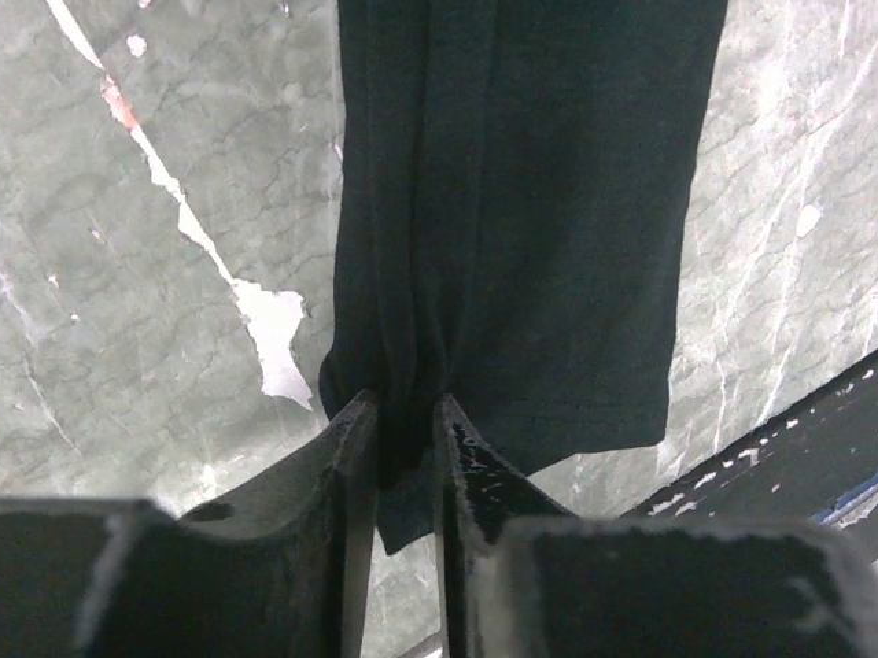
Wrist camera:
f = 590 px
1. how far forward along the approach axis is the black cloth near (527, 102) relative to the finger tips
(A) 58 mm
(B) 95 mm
(A)
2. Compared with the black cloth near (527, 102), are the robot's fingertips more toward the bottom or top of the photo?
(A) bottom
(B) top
(A)
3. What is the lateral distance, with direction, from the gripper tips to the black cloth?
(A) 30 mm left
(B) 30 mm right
(B)
